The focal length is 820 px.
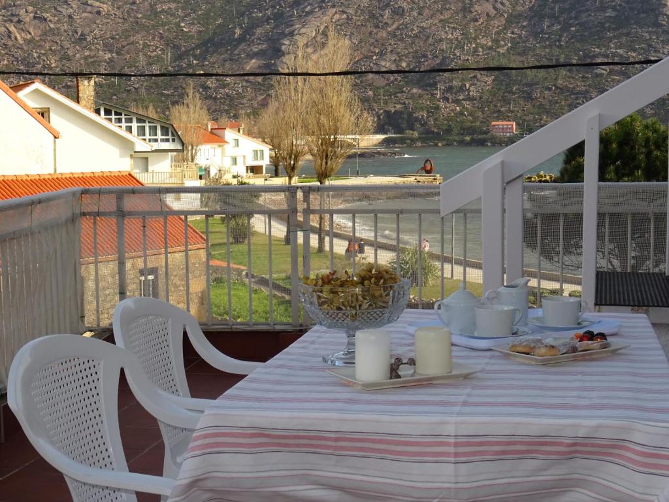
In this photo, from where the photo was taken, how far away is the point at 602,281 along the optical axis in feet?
10.3

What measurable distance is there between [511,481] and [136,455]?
2.01 m

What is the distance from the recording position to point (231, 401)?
4.69ft

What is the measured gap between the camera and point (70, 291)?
4.02 meters

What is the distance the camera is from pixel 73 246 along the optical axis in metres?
4.05

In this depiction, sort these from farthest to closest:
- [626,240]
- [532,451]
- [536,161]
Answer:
[626,240] → [536,161] → [532,451]

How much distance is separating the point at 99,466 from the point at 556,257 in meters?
3.96

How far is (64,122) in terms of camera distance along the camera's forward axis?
3606 cm

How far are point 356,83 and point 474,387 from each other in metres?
49.7

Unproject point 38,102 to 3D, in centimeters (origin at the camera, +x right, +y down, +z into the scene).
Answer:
(-1295, -647, 3581)

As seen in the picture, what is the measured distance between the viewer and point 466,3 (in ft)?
167

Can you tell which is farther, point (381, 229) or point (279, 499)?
point (381, 229)

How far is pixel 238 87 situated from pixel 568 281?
5101 cm

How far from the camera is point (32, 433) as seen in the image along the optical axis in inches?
55.7

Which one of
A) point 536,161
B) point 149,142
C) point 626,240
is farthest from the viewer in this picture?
point 149,142

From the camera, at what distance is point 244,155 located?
6631cm

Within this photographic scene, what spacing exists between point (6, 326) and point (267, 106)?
41.6 meters

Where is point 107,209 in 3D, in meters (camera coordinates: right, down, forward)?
(-1.16, -0.21, 4.17)

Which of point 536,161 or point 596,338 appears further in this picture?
point 536,161

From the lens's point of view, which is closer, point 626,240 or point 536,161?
point 536,161

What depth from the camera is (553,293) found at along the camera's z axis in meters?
4.64

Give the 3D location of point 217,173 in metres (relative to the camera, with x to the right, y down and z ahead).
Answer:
(-7.52, -4.99, 52.84)

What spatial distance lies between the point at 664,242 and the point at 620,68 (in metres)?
46.1
